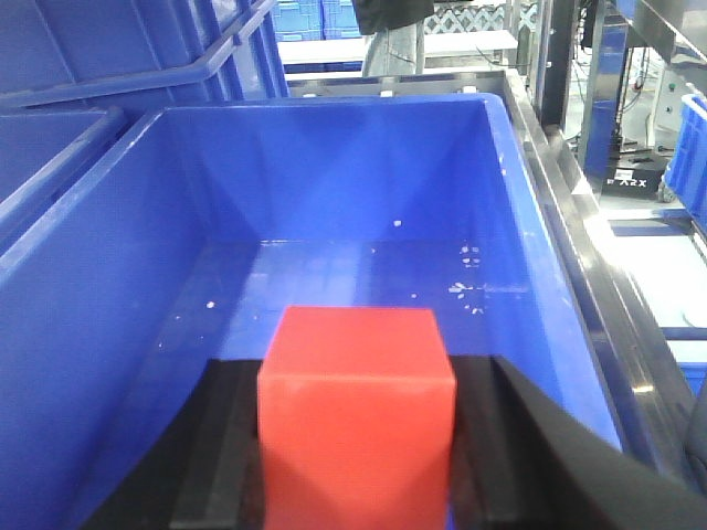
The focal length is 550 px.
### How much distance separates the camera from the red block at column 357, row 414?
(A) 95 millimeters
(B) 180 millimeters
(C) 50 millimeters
(A) 95 millimeters

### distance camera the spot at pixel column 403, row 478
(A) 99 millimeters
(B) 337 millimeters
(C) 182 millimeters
(A) 99 millimeters

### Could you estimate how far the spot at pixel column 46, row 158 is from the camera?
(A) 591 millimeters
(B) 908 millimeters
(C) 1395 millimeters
(A) 591 millimeters

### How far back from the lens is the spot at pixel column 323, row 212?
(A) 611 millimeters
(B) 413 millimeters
(A) 611 millimeters

